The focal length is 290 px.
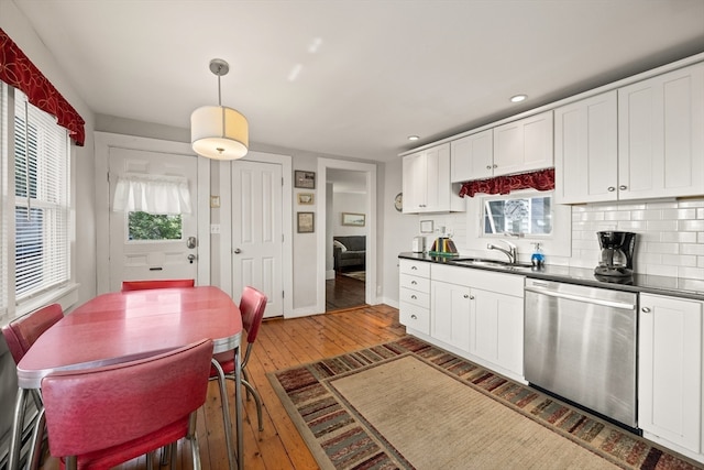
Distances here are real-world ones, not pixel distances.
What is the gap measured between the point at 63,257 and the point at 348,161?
3331 millimetres

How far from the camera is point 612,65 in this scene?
6.31ft

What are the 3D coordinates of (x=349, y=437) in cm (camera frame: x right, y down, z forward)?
(-2, 121, 172)

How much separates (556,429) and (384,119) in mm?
2800

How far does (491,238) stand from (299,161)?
263cm

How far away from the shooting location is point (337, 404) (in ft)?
6.66

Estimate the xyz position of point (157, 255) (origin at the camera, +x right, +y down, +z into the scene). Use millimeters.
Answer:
(-2100, 226, 3102)

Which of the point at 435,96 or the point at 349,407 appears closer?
the point at 349,407

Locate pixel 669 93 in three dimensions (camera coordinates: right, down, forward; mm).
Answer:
(1971, -881, 1780)

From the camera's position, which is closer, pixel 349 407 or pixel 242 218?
pixel 349 407

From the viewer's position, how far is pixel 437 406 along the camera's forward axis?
6.57 feet

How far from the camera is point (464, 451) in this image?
1.61 m

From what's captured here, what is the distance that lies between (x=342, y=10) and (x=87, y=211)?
9.17ft

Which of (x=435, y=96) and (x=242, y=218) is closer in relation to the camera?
(x=435, y=96)

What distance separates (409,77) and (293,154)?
2.21 meters

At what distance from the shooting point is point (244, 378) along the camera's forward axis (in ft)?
6.95

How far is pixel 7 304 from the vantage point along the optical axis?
1457mm

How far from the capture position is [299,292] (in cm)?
404

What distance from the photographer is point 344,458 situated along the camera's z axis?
1565 millimetres

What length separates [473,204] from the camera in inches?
128

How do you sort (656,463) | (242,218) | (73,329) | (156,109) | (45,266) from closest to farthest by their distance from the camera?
(73,329) → (656,463) → (45,266) → (156,109) → (242,218)

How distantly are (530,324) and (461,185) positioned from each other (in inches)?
65.8

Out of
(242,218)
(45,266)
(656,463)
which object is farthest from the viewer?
(242,218)
